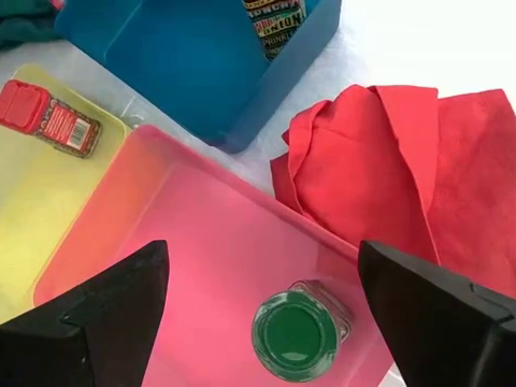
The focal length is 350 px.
1. Shift the hand to face the green-lidded jar: how much over and up or down? No need to be exact.
right: 1 inch, down: 3 inches
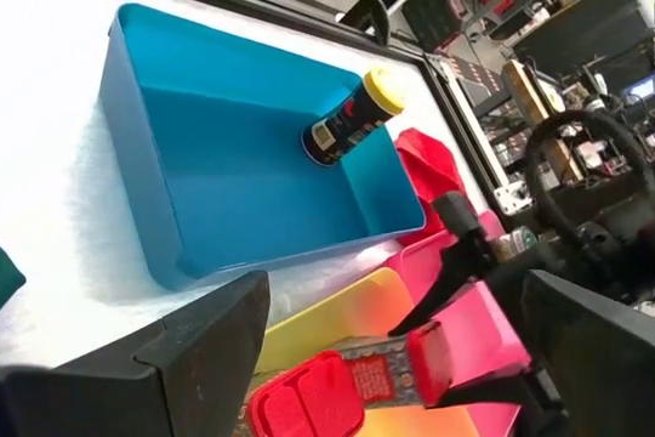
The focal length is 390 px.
2. Shift the hand to face the yellow-lidded jar: how much over and up or down? No need to be exact.
left: 1 inch, up: 1 inch
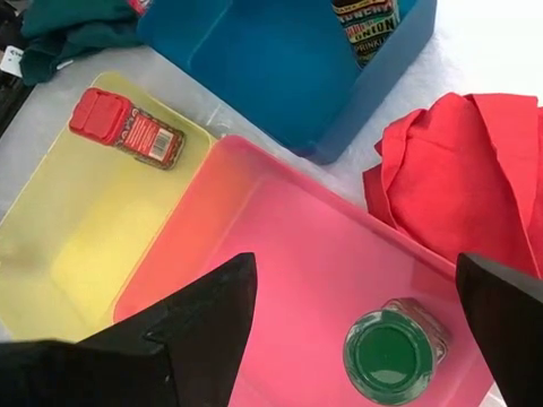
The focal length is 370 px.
3. Shift the hand to face the green-lidded jar: how much over and up or down? No need to be exact.
right: 1 inch, down: 3 inches
